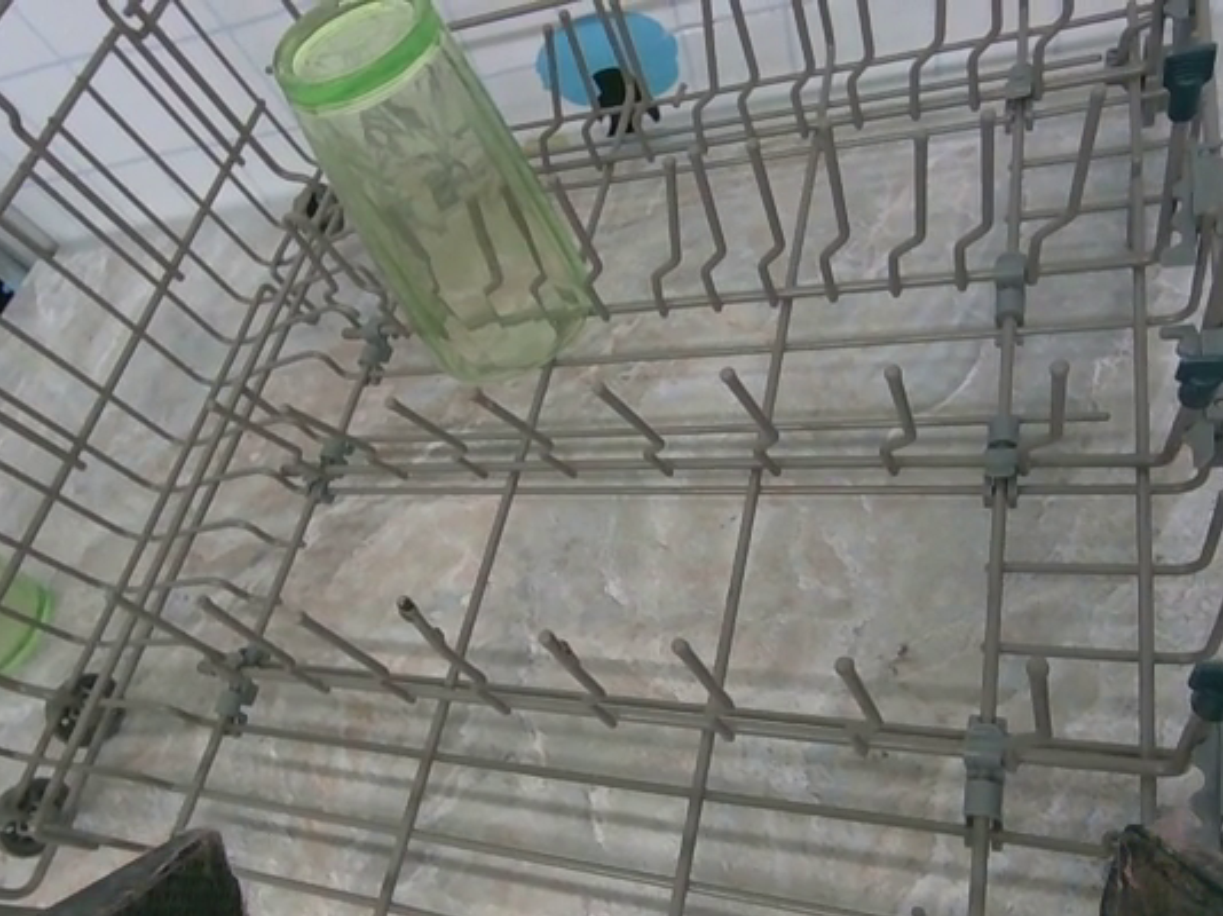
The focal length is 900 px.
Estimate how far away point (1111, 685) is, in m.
0.30
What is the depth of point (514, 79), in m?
0.55
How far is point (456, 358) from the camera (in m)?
0.41
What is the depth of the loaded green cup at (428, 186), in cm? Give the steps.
Actual span ≈ 6.9 cm
Edge pixels: (356, 230), (511, 137)
Span in pixels = √((511 − 356)² + (230 − 137)²) = 181 px
Depth = focal length × actual span / span in pixels = 900 × 6.9 / 181 = 34.3 cm
